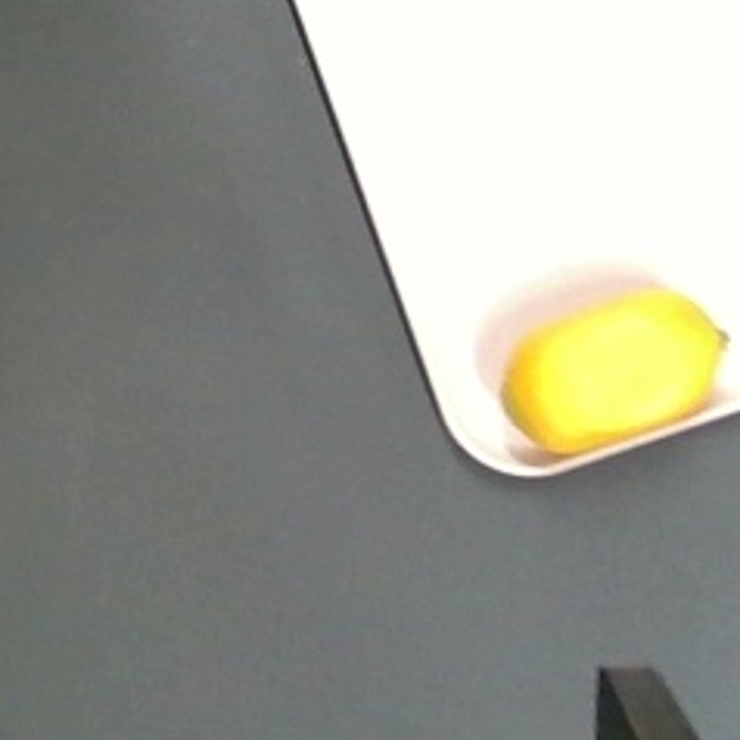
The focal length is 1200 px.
<question>Work out how far the small yellow fruit is from the camera's viewpoint. Answer in cm. Round it.</question>
<answer>42 cm</answer>
<question>How wide is the small yellow fruit, so I know how far to open the claw (cm)? Round it.</question>
<answer>5 cm</answer>
<question>The small yellow fruit — how long is it (cm)? Round it.</question>
<answer>8 cm</answer>
